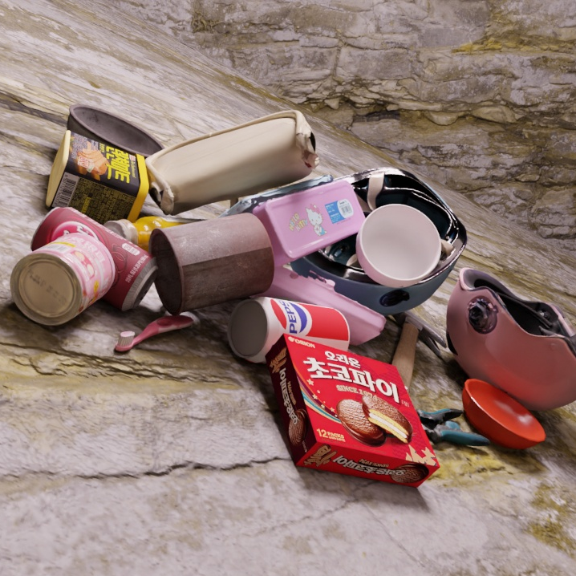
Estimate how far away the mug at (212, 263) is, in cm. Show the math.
Endpoints: (154, 281), (274, 259)
Physical size ≈ 12.8 cm
Size in pixels = √((274 - 154)² + (281 - 259)²) = 122 px
Focal length ≈ 740 px
Depth = focal length · physical size / size in pixels = 740 · 12.8 / 122 = 77.6 cm
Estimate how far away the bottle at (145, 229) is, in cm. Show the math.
Endpoints: (111, 231), (202, 219)
Physical size ≈ 10.9 cm
Size in pixels = √((202 - 111)² + (231 - 219)²) = 92 px
Depth = focal length · physical size / size in pixels = 740 · 10.9 / 92 = 87.7 cm
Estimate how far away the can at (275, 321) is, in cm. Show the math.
Endpoints: (227, 338), (347, 321)
Physical size ≈ 13.3 cm
Size in pixels = √((347 - 227)² + (338 - 321)²) = 121 px
Depth = focal length · physical size / size in pixels = 740 · 13.3 / 121 = 81.3 cm
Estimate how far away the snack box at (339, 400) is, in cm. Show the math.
Endpoints: (272, 346), (438, 468)
Physical size ≈ 20.5 cm
Size in pixels = √((438 - 272)² + (468 - 346)²) = 206 px
Depth = focal length · physical size / size in pixels = 740 · 20.5 / 206 = 73.6 cm
